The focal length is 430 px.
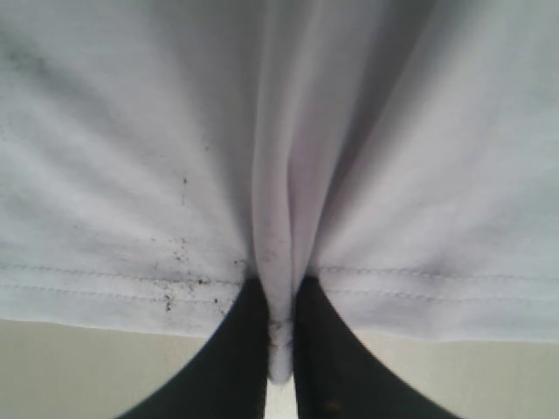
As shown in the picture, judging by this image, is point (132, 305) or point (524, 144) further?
point (132, 305)

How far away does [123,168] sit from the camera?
0.103m

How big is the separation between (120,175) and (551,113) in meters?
0.098

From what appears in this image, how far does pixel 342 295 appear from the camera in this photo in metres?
0.115

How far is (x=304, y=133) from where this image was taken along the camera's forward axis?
9.6 cm

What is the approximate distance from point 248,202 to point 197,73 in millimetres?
32

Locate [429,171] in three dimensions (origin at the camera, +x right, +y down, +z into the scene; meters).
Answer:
(0.035, -0.005, 0.100)

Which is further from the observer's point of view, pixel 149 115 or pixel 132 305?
pixel 132 305

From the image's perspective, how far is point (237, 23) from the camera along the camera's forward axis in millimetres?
87

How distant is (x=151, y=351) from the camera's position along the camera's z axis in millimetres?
131

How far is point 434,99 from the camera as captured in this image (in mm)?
91

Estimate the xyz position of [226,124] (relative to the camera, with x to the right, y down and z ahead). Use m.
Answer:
(-0.012, -0.015, 0.097)

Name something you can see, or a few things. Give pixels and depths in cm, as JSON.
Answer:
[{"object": "hem", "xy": [279, 288], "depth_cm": 10.8}]

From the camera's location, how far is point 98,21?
8.9 centimetres

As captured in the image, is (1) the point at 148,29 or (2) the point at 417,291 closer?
(1) the point at 148,29

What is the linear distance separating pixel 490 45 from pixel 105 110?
8.3cm

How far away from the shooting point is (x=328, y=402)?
0.064 m

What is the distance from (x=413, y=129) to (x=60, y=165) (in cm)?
8.2
